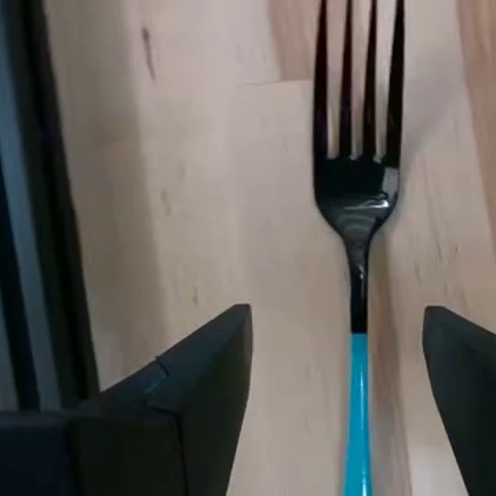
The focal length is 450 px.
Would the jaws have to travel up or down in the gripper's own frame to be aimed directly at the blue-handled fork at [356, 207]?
You'd move up.
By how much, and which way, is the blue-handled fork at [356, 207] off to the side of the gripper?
Roughly 0.004 m right.
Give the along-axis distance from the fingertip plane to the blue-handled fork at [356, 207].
0.030 m forward.
